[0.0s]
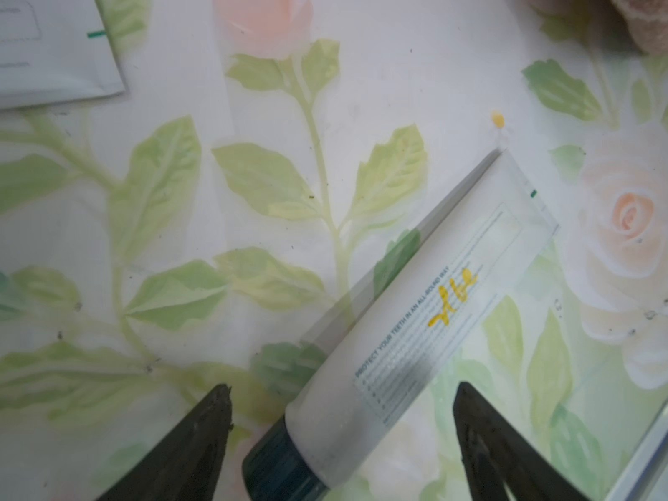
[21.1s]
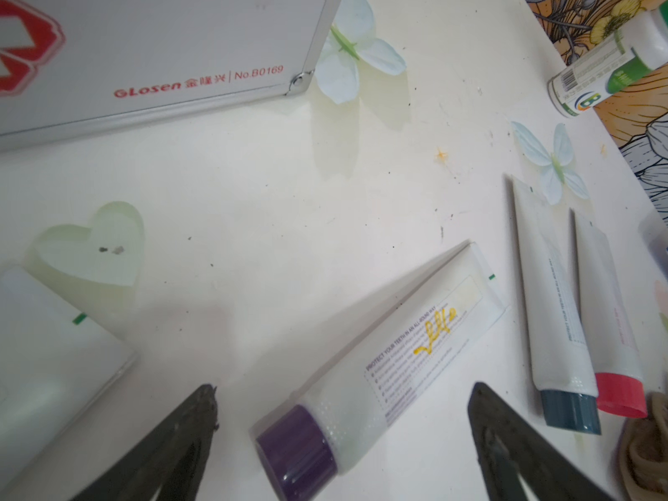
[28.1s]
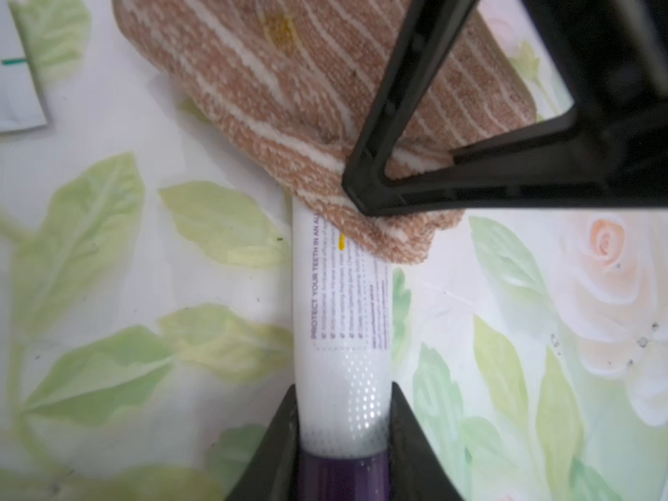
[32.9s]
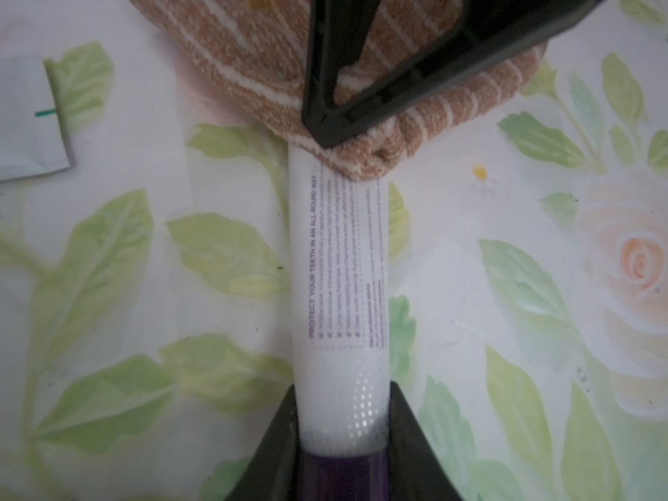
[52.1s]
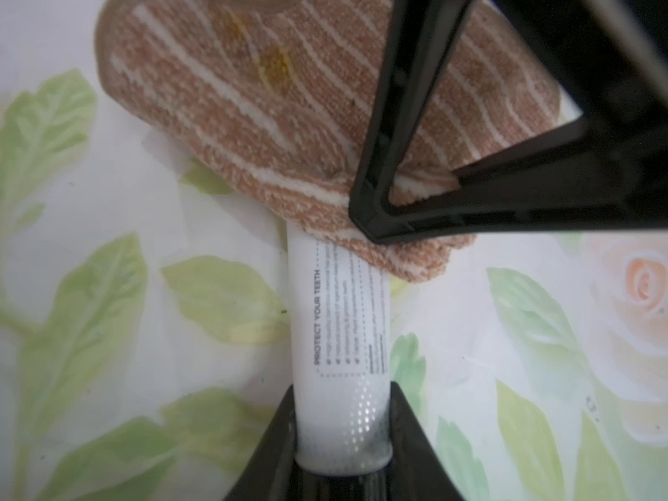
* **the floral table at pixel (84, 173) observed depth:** 104 mm
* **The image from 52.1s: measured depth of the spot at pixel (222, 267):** 104 mm
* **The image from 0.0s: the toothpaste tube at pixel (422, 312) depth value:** 120 mm
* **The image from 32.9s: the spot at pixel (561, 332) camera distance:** 119 mm
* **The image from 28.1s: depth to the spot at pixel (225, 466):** 90 mm
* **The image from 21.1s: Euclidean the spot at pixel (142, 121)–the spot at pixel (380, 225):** 124 mm
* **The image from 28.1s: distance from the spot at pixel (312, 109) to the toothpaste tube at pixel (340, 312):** 65 mm
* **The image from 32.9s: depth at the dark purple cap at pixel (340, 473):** 71 mm
